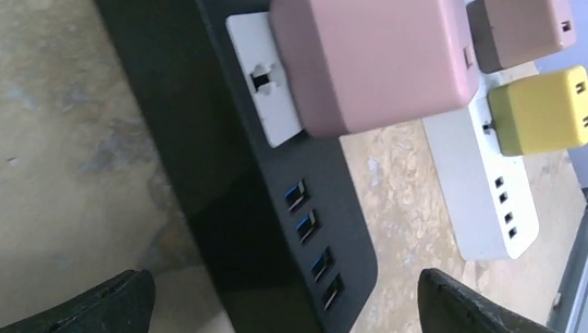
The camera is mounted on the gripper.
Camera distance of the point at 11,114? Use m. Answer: Close to 0.138 meters.
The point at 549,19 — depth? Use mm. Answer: 236 millimeters, roughly.
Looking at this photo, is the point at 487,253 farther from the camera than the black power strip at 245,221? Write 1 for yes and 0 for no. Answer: 1
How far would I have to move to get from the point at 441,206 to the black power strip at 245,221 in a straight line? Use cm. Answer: roughly 17.3 centimeters
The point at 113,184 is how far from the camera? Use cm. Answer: Somewhere near 15.3 centimeters.
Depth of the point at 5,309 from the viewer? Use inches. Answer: The point at 5,309 sits about 5.0 inches away.
